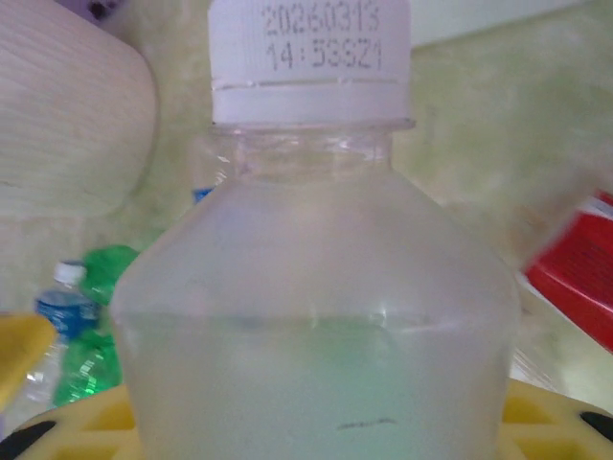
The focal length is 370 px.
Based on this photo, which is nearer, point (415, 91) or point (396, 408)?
point (396, 408)

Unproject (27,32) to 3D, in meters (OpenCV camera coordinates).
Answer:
(-0.236, -0.166, 0.309)

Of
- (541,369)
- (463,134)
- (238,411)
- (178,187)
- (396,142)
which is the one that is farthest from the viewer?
(178,187)

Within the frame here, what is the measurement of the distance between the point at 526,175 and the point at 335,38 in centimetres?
20.9

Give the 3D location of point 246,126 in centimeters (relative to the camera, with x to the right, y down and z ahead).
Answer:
(-1.1, -1.9, 6.7)

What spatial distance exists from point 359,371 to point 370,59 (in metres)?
0.050

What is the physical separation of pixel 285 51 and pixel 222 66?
0.040 ft

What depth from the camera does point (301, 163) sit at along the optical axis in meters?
0.070

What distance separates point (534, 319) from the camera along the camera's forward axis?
0.220 meters

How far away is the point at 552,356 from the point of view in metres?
0.215

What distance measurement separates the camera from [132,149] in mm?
398

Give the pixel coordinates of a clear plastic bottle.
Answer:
(316, 316)

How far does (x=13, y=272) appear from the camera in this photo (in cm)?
59.5

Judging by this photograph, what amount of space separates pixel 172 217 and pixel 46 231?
285mm

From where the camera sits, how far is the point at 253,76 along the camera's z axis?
6.4 centimetres

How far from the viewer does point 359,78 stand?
64 millimetres

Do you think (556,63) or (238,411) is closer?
(238,411)

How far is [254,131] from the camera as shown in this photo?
0.226ft
